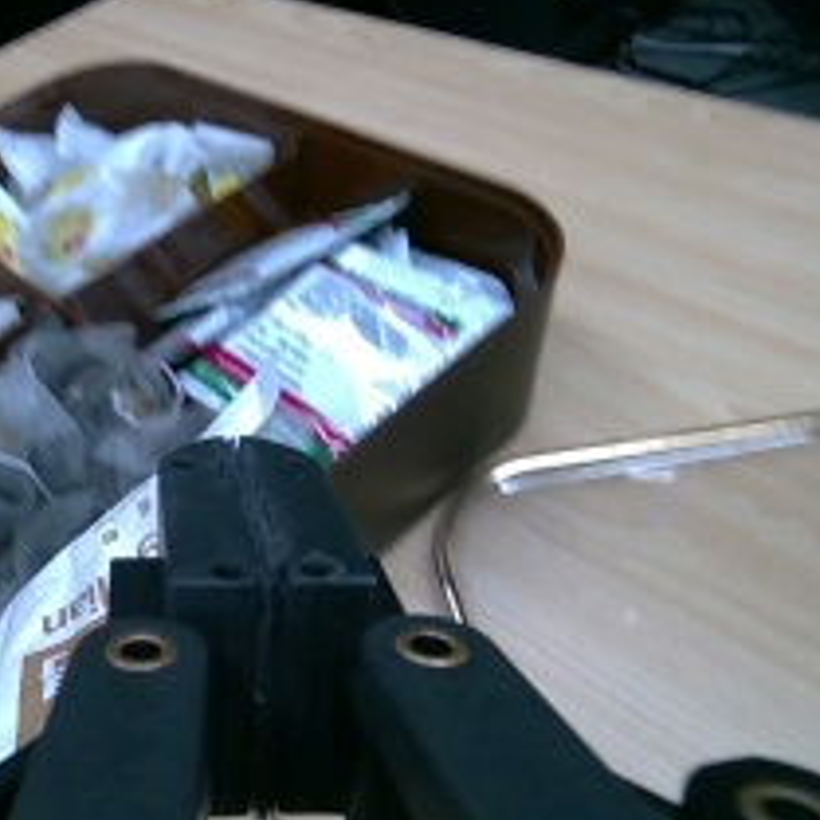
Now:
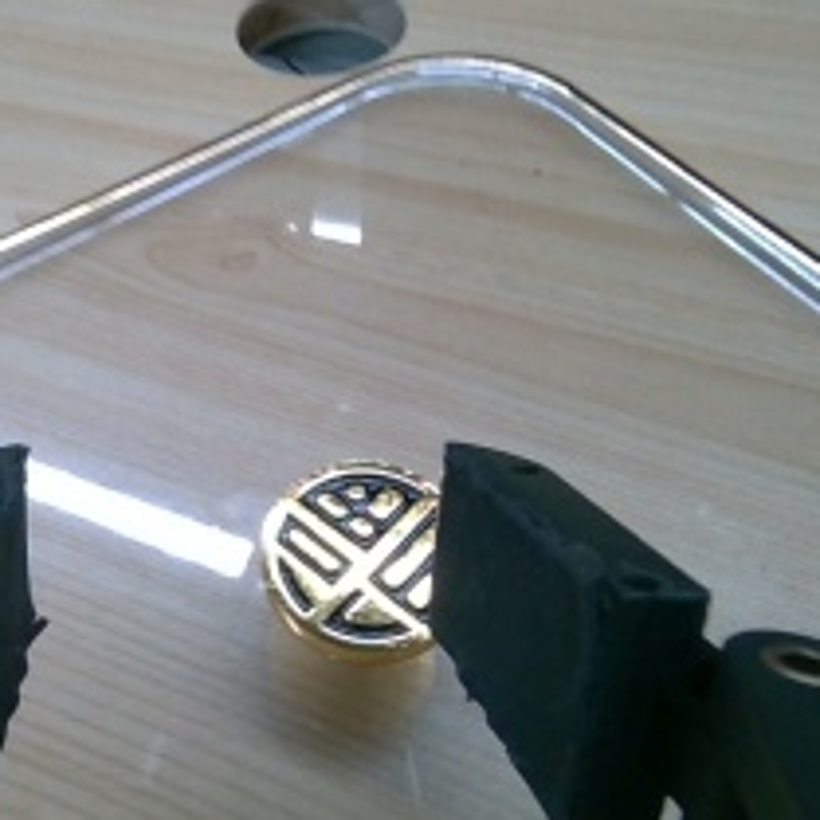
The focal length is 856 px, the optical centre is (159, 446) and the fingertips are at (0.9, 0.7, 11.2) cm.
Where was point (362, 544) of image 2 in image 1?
out of view
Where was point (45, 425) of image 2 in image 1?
[777, 583]
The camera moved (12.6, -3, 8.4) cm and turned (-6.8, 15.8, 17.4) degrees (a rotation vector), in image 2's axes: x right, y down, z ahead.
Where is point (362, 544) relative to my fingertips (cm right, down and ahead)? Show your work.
In image 1: out of view, so can't triangulate
Depth ≈ 14.2 cm
Right of the camera = (x − centre x) × depth ÷ focal length = (362 − 159) × 14.2 ÷ 856 = 3.4 cm
Down from the camera = (y − centre y) × depth ÷ focal length = (544 − 446) × 14.2 ÷ 856 = 1.6 cm
From the fingertips = (right, down, depth) − fingertips = (3.4, 1.6, 14.2) − (0.9, 0.7, 11.2) = (2.5, 0.9, 3.0) cm
Between the fingers? no
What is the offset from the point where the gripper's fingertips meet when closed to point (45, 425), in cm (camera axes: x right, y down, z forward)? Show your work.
In image 1: (777, 583)
Lens distortion: small
Without the rotation = (777, 583) rotated by (6.8, -15.8, -17.4) degrees = (470, 338)
Disparity in x = 470 − 45 = 425 px
Pixels from centre = 470 − 159 = 311 px
Depth = (focal length × move right − pixels from centre × move ahead) ÷ disparity = (856 × 12.6 − 311 × 8.4) ÷ 425 = (10785.6 − 2612.4) ÷ 425 = 8173.2 ÷ 425 = 19.2 cm
Right of the camera = (x − centre x) × depth ÷ focal length = (45 − 159) × 19.2 ÷ 856 = -2.6 cm
Down from the camera = (y − centre y) × depth ÷ focal length = (425 − 446) × 19.2 ÷ 856 = -0.5 cm
From the fingertips = (right, down, depth) − fingertips = (-2.6, -0.5, 19.2) − (0.9, 0.7, 11.2) = (-3.5, -1.2, 8.0) cm
Between the fingers? no
